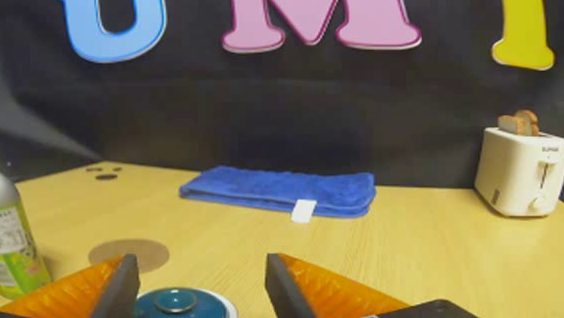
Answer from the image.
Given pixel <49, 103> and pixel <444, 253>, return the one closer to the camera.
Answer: Pixel <444, 253>.
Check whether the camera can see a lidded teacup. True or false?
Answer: True.
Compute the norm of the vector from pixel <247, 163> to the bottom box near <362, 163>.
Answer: No bottom box in view.
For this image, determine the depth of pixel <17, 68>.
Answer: Roughly 26.8 in.
